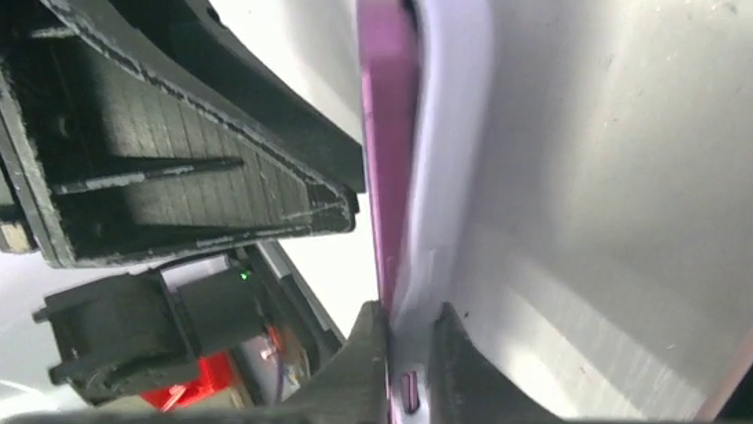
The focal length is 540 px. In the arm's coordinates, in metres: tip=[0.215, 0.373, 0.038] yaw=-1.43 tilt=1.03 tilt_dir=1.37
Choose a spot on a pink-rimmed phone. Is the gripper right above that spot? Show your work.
Pink-rimmed phone: at (424, 29)
Spot straight below the gripper: (491, 280)
Gap right in the image ~ 0.021 m (as if seen from straight overhead; perspective puts the point's pixel left of the landing spot)
Gap up in the image ~ 0.080 m
Image right, in the arm's axes = (cos(yaw), sin(yaw)) = (cos(-1.43), sin(-1.43)) = (0.140, -0.990)
Image up, in the arm's axes = (-sin(yaw), cos(yaw)) = (0.990, 0.140)
Move = gap right * image right + gap up * image up = 0.021 * (0.140, -0.990) + 0.080 * (0.990, 0.140) = (0.082, -0.010) m
Target = tip + move = (0.215, 0.373) + (0.082, -0.010) = (0.297, 0.363) m
Distance to move = sqrt(0.082**2 + (-0.010)**2) = 0.083 m
Lined up (within 0.02 m)? 0.083 >= 0.02, so no
